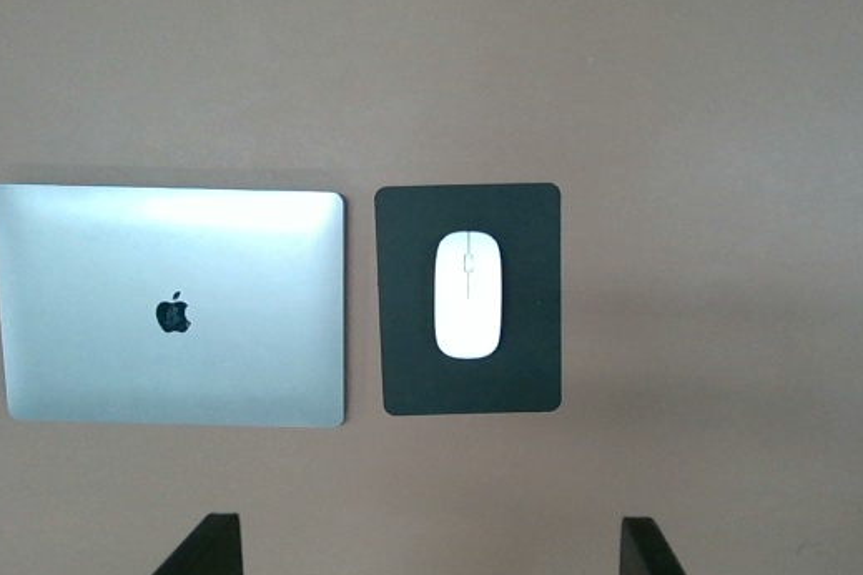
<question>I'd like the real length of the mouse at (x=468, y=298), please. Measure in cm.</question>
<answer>11.2 cm</answer>
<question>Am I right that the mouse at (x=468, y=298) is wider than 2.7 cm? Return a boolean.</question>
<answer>True</answer>
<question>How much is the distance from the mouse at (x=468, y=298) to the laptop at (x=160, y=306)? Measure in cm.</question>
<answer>27.3 cm</answer>
